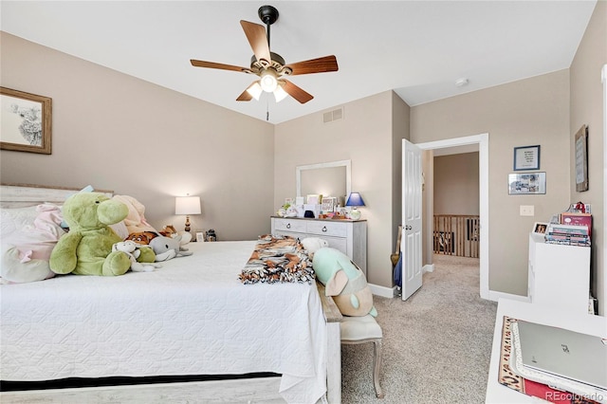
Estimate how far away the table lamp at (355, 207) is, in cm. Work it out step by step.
Edge pixels: (355, 192), (355, 220)
Actual size ≈ 39.7 cm
Size in the image = 220 − 192 = 28 px
Focal length ≈ 240 px
Distance = focal length × actual size / size in the image = 240 × 39.7 / 28 = 340.3 cm
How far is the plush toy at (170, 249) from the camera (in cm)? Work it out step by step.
Edge pixels: (148, 245), (189, 241)
Actual size ≈ 34.0 cm
Size in the image = √((189 − 148)² + (245 − 241)²) = 41 px
Distance = focal length × actual size / size in the image = 240 × 34.0 / 41 = 199.0 cm
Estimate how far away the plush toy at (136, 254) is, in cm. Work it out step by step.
Edge pixels: (119, 241), (150, 271)
Actual size ≈ 28.9 cm
Size in the image = √((150 − 119)² + (271 − 241)²) = 43 px
Distance = focal length × actual size / size in the image = 240 × 28.9 / 43 = 161.3 cm
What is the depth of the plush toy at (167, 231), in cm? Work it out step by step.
Edge pixels: (158, 231), (177, 231)
Actual size ≈ 17.6 cm
Size in the image = 177 − 158 = 19 px
Distance = focal length × actual size / size in the image = 240 × 17.6 / 19 = 222.3 cm
